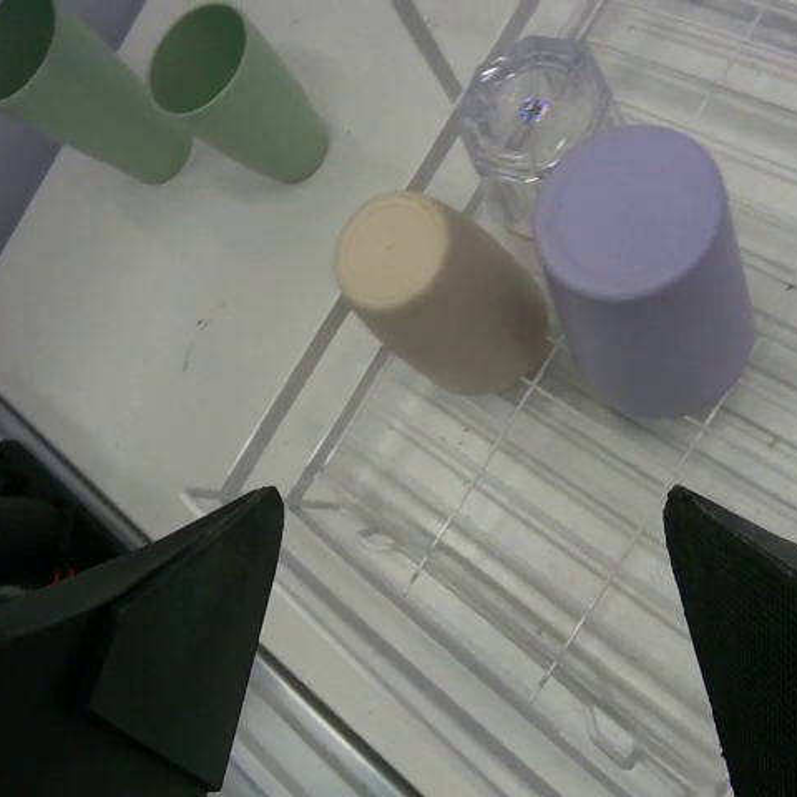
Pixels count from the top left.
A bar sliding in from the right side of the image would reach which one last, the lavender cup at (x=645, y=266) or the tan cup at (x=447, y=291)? the tan cup
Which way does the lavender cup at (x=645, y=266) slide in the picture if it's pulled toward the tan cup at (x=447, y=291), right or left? left
